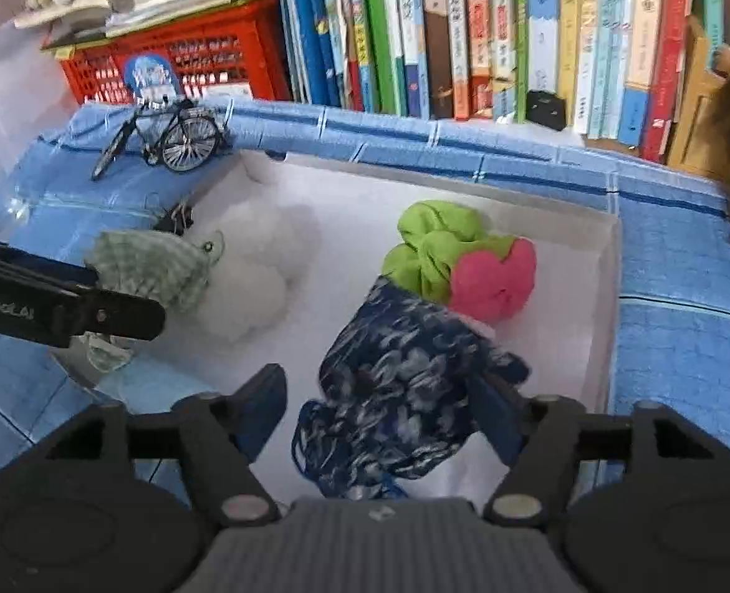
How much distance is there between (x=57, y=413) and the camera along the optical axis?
25.5cm

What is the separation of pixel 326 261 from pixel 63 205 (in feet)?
1.075

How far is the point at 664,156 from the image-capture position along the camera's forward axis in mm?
333

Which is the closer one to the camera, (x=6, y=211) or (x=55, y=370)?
(x=55, y=370)

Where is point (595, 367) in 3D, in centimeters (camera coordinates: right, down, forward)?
(11.2, 3.6, 20.6)

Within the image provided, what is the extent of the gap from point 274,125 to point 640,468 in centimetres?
43.1

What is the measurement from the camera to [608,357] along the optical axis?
0.199m

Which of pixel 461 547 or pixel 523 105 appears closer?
pixel 461 547

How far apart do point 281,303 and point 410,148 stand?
0.188m

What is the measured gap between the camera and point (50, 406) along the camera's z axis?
260 mm

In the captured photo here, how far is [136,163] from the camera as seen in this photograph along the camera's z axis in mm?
439

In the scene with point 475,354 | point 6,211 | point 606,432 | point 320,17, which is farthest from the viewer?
point 6,211

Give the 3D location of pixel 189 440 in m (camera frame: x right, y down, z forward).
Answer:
(-0.031, 0.026, 0.076)

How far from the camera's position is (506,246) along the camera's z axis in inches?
9.12

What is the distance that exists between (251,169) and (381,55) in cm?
16.4

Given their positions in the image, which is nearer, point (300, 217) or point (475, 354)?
point (475, 354)

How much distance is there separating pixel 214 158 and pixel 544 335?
342 mm

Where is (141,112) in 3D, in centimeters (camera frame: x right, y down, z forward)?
(-25.5, -20.2, 45.2)

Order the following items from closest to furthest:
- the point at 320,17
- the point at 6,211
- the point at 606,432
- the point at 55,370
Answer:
the point at 606,432 → the point at 55,370 → the point at 320,17 → the point at 6,211

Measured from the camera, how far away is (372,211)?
1.038 ft

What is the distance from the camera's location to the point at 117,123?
495mm

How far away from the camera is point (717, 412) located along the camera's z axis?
0.195m

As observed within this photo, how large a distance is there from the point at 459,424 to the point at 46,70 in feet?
2.223
